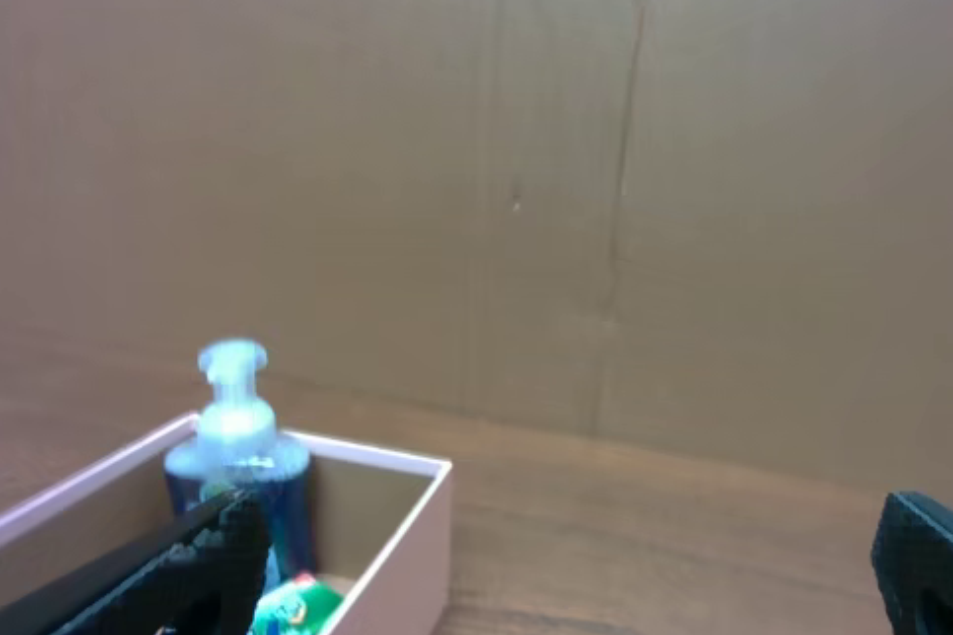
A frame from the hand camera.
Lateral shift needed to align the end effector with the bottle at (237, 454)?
19 centimeters left

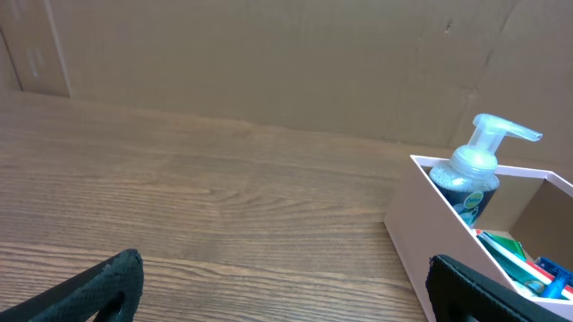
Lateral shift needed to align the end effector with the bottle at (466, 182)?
18 centimeters right

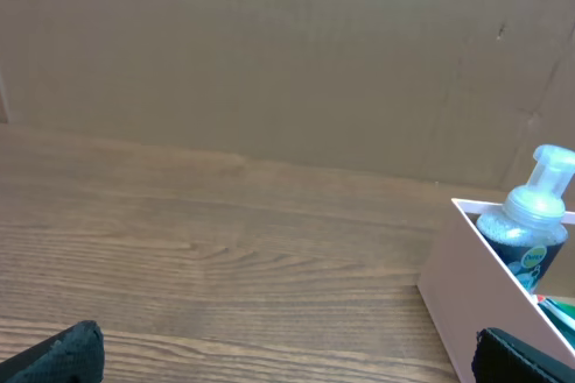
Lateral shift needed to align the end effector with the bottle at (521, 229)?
18 centimeters right

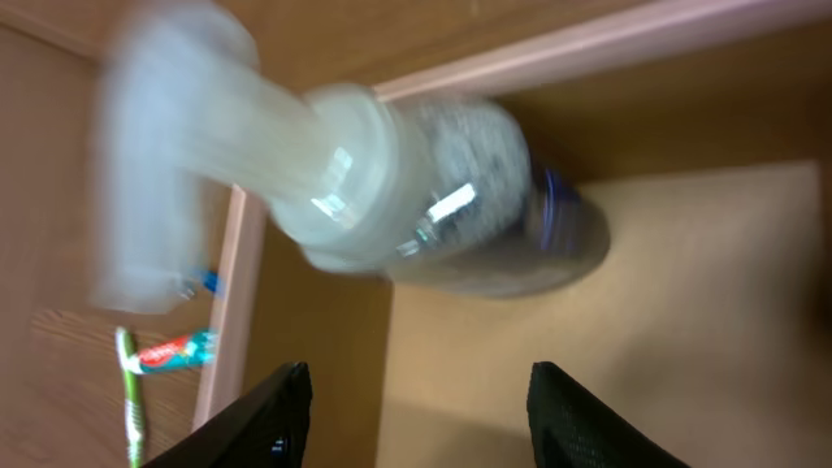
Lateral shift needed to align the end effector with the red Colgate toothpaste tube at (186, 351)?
18 centimeters left

